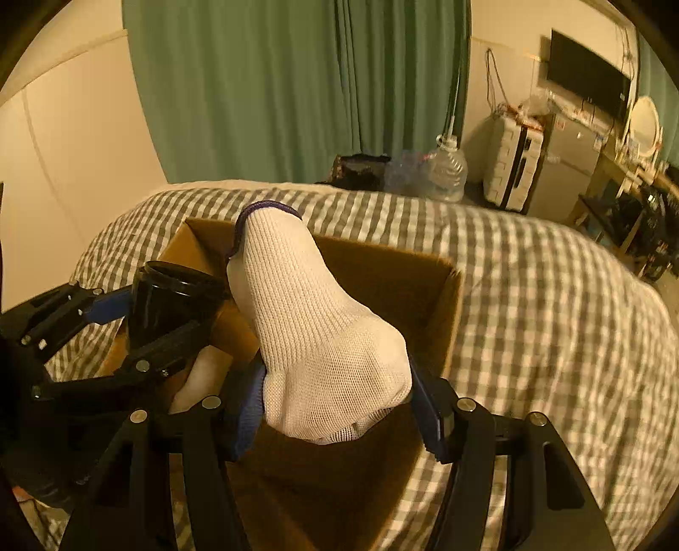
(1) Calculate the distance from the checked bedcover near <551, 296> to the spot at <165, 253>.
(1) 521 mm
(2) 359 mm
Solution: (2) 359 mm
(2) In three-dimensional space, how far apart are the spot at <170, 206> and the spot at <537, 329>?
(1) 241 mm
(2) 127 mm
(3) 66 mm
(4) 460 mm
Solution: (4) 460 mm
(3) how far away is the spot at <517, 411> from the spot at <149, 346>
(1) 1189 mm
(2) 711 mm
(3) 425 mm
(4) 254 mm
Solution: (4) 254 mm
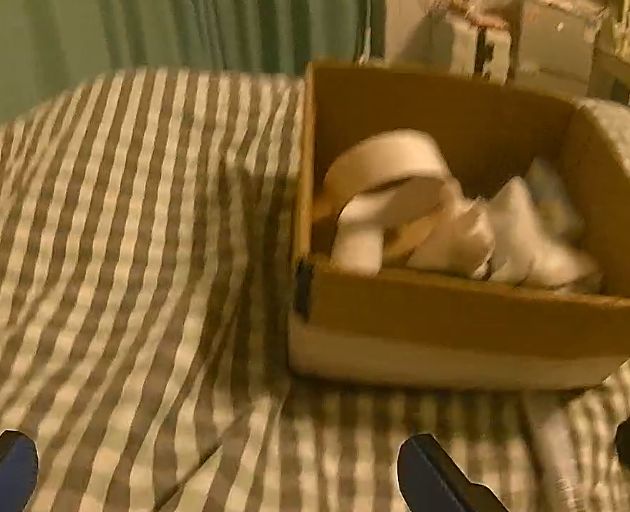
(4) Calculate the distance from the spot at <485, 364> to the spot at <343, 150>.
(1) 190 mm
(2) 278 mm
Solution: (1) 190 mm
(5) In three-dimensional space, how far apart are the spot at <432, 120> and the spot at <447, 76>?
(1) 18 mm
(2) 37 mm
Solution: (2) 37 mm
(6) how far away is the spot at <152, 136> from the spot at <573, 351>
(1) 657 mm
(2) 316 mm
(3) 1368 mm
(4) 2847 mm
Solution: (2) 316 mm
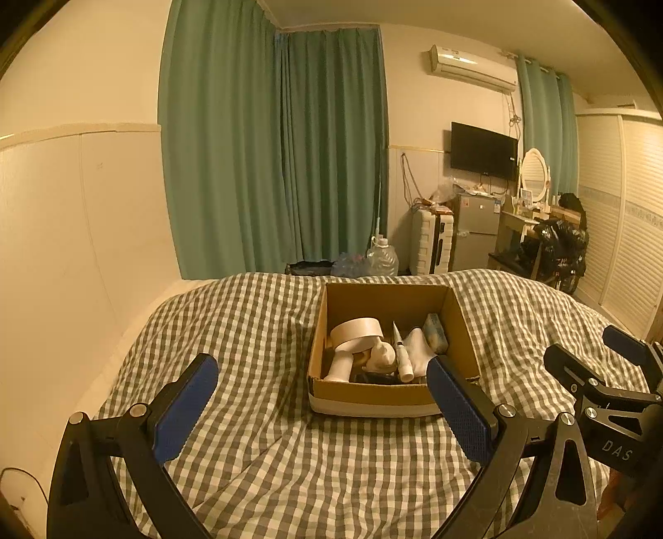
(7) Calculate the distance from the wide tape roll near <356, 331> to the spot at <159, 413>.
(1) 358 mm
(2) 670 mm
Solution: (1) 358 mm
(8) In three-dimensional space, how far apart are the open cardboard box near <385, 396> and the spot at <480, 418>?
(1) 248 mm
(2) 152 mm
Solution: (1) 248 mm
(9) how far away is the spot at <483, 434> from the spot at <185, 418>
(1) 166 mm
(2) 62 mm
(3) 273 mm
(4) 101 mm
Solution: (4) 101 mm
